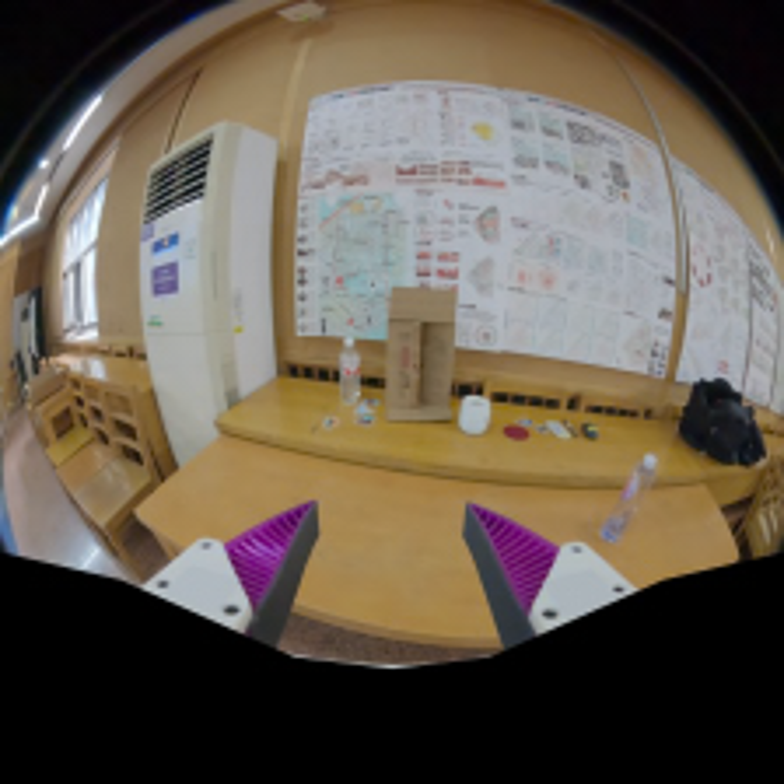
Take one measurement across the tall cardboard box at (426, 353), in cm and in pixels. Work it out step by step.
Actual span ≈ 22.2 cm
Opposite edges: (386, 353), (453, 353)
Span in pixels = 453 - 386 = 67 px
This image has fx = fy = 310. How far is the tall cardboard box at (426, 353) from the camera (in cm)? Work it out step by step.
Depth = focal length · actual span / span in pixels = 310 · 22.2 / 67 = 102.7 cm
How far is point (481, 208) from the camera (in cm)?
93.1
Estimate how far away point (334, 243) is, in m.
1.093
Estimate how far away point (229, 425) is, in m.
0.895
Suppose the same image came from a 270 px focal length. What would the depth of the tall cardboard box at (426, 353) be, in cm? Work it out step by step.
Depth = focal length · actual span / span in pixels = 270 · 22.2 / 67 = 89.5 cm
